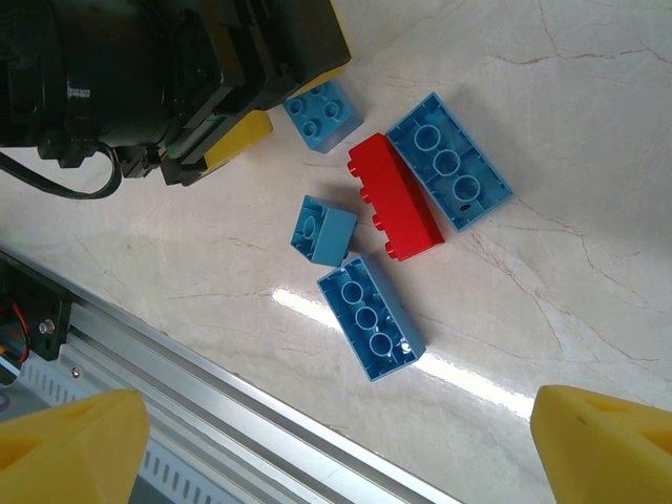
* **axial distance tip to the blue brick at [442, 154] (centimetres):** 13.8
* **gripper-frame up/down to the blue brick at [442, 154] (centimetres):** 2.6 up
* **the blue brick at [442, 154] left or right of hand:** right
